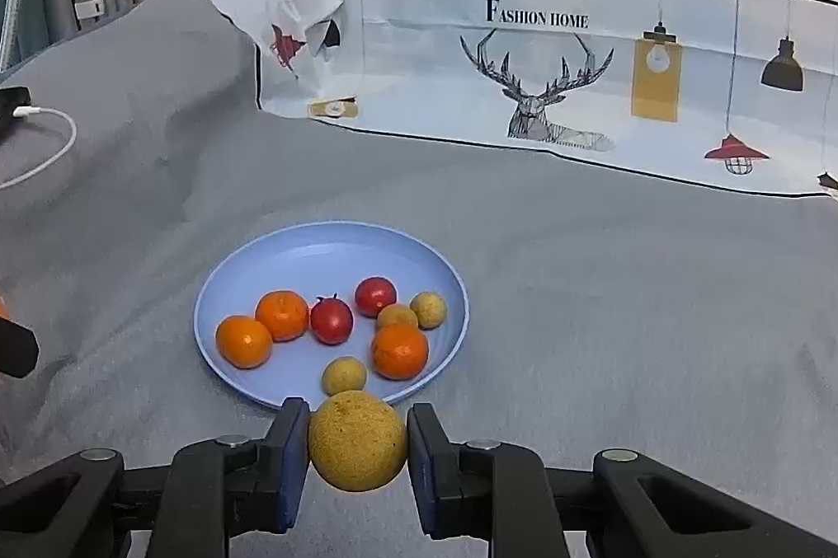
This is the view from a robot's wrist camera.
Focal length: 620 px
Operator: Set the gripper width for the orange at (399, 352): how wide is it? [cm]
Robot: To fit around the orange at (399, 352), the fingers should spread 3.7 centimeters.
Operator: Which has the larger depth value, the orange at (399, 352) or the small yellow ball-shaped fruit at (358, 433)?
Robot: Depth comparison of the orange at (399, 352) and the small yellow ball-shaped fruit at (358, 433): the farther is the orange.
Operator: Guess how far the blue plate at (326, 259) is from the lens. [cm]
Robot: The blue plate at (326, 259) is at a depth of 50.4 centimeters.
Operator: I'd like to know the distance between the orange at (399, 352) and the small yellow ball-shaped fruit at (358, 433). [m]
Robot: The small yellow ball-shaped fruit at (358, 433) lies at a distance from the orange at (399, 352) of about 0.276 meters.
